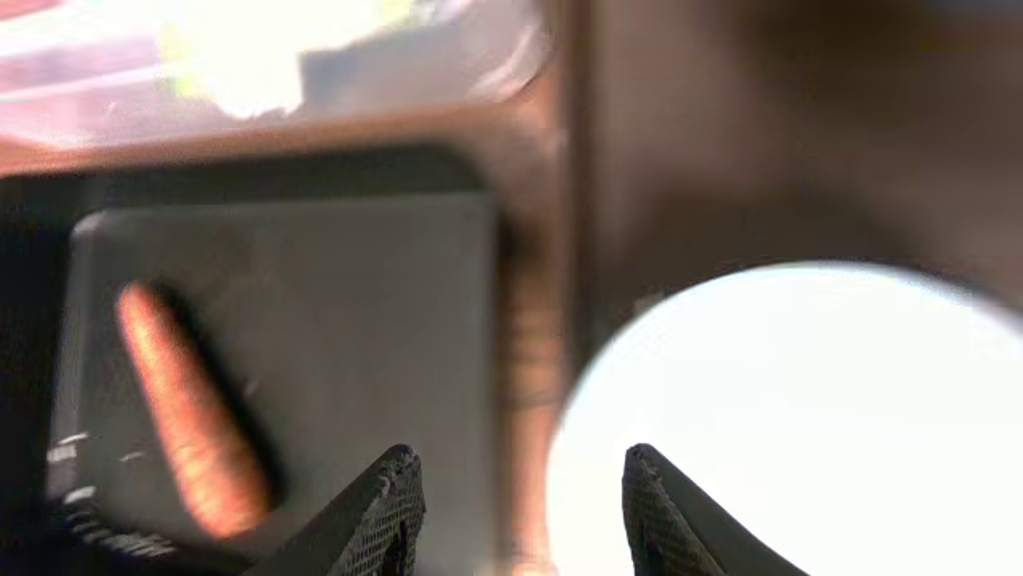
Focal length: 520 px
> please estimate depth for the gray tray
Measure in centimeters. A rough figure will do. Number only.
22
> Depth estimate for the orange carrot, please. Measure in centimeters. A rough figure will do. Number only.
21
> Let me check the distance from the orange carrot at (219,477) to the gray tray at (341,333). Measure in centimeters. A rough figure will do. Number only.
7
